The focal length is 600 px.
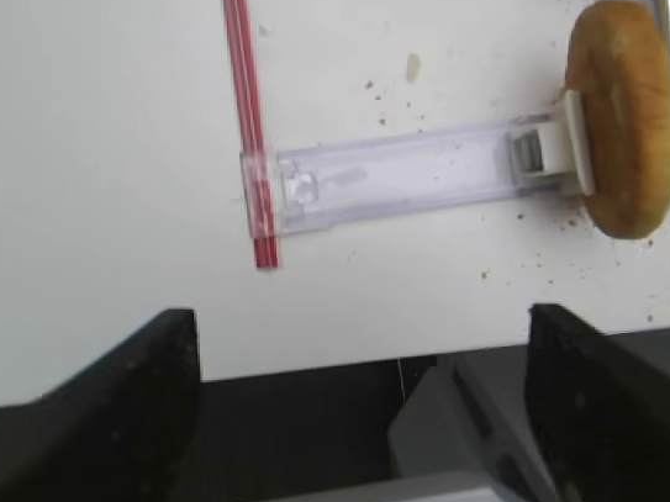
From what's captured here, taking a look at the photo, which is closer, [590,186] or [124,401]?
[124,401]

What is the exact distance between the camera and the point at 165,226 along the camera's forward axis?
0.285m

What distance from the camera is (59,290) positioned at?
0.951 feet

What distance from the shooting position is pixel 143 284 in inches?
11.30

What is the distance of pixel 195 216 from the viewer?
0.283 meters

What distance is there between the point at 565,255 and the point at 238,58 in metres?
0.176

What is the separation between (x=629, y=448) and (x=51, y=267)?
10.64 inches

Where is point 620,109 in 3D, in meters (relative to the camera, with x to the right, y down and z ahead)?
(0.092, -0.046, 0.191)

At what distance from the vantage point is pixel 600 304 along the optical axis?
275 mm

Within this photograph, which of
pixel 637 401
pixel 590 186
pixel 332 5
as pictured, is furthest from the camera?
pixel 332 5

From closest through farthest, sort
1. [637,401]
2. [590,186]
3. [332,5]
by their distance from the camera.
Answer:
1. [637,401]
2. [590,186]
3. [332,5]

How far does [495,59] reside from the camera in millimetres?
269

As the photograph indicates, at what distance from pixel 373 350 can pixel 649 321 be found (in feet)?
0.414

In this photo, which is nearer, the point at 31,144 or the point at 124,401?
the point at 124,401

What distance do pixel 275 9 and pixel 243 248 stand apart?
11.2 centimetres

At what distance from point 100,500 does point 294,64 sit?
0.744ft

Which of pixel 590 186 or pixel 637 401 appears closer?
pixel 637 401

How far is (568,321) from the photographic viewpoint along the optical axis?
0.106 meters

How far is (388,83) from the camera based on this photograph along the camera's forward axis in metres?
0.274

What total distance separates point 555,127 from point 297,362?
0.502ft

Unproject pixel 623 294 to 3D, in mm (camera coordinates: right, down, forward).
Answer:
(131, 20, 274)

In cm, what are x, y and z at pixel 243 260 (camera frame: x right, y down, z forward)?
(-4.2, 0.4, 28.4)

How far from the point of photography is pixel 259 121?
10.96 inches
